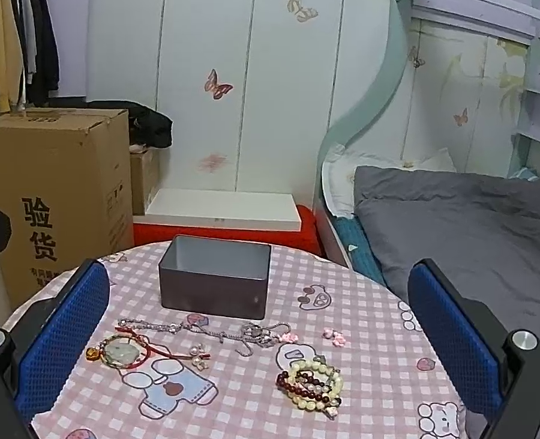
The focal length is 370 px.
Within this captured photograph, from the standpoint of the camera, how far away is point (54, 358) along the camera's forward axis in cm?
7.7

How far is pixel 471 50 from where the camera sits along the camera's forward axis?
4.971 ft

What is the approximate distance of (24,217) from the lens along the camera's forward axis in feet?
3.251

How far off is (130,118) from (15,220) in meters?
0.578

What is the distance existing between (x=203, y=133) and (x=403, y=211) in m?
0.931

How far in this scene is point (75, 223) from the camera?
100.8 cm

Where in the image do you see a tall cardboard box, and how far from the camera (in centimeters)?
[56,199], 97.0 centimeters

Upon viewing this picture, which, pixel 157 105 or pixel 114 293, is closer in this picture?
pixel 114 293

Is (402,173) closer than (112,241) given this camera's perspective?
No

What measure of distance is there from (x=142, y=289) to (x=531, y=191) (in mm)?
1685

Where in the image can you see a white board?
(222, 217)

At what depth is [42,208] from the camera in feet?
3.217

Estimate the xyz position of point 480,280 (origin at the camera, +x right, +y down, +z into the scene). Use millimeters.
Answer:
(596, 194, 932)

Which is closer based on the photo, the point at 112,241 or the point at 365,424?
the point at 365,424

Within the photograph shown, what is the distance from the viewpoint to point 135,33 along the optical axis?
55.41 inches

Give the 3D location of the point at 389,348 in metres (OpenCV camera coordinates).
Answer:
(0.154, 0.172, 0.448)

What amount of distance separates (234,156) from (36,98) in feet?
3.046

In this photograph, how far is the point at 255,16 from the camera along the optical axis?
4.665 feet

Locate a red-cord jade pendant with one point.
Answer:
(121, 351)

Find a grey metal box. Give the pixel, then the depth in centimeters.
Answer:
[215,277], 46.3 centimeters

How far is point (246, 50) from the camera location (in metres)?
1.485
